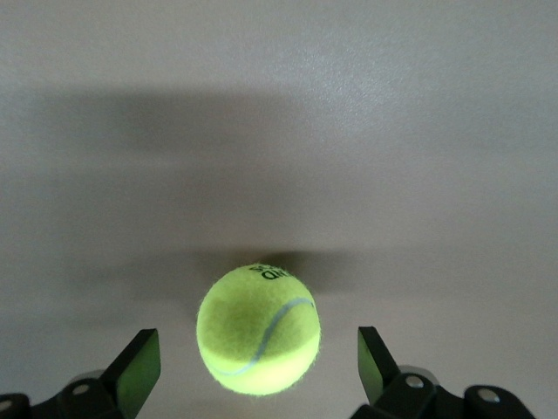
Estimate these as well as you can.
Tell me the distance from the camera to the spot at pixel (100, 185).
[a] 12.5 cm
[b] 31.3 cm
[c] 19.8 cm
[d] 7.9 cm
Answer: [c] 19.8 cm
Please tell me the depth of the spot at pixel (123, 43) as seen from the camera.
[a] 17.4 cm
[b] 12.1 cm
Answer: [a] 17.4 cm
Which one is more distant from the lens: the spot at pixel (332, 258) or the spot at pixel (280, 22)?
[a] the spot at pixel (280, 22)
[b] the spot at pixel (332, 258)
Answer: [b] the spot at pixel (332, 258)
